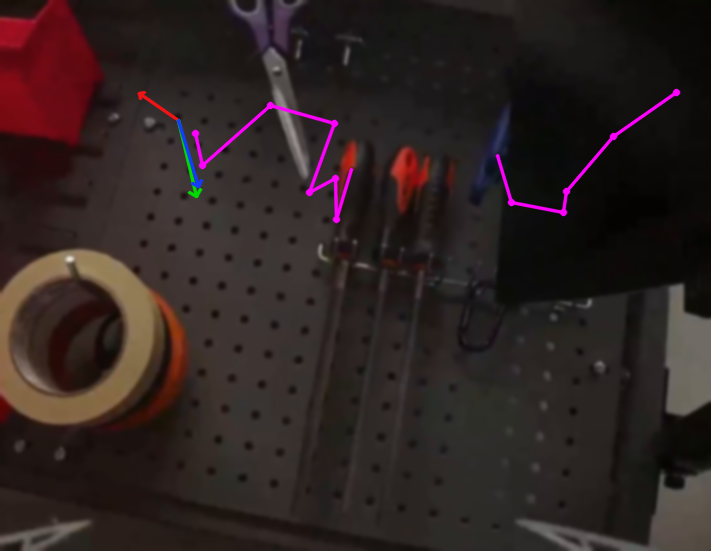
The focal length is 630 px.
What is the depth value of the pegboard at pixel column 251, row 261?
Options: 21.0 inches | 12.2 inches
21.0 inches
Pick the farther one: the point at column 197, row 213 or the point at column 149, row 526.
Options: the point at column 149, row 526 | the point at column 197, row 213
the point at column 197, row 213
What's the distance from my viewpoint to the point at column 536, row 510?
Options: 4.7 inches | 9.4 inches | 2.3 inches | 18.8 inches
18.8 inches
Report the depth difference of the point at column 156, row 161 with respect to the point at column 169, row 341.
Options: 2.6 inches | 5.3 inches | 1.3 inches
5.3 inches
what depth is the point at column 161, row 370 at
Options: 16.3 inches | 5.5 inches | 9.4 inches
16.3 inches
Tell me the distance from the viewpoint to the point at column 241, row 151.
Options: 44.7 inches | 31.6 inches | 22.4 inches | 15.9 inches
22.4 inches
